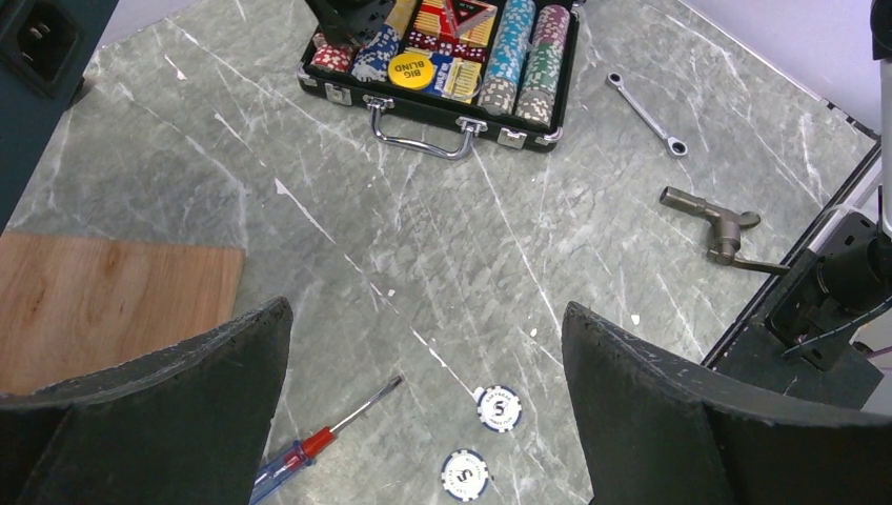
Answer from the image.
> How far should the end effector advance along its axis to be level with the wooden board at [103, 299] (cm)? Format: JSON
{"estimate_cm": 14.0}
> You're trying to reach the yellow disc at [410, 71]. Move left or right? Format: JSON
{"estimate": "left"}
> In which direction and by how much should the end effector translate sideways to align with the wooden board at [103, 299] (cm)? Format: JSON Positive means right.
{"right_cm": -30.1}
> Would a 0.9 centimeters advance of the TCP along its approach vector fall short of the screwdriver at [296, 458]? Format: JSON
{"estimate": true}
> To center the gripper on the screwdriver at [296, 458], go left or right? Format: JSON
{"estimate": "left"}
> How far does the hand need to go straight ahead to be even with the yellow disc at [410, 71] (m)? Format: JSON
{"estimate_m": 0.392}
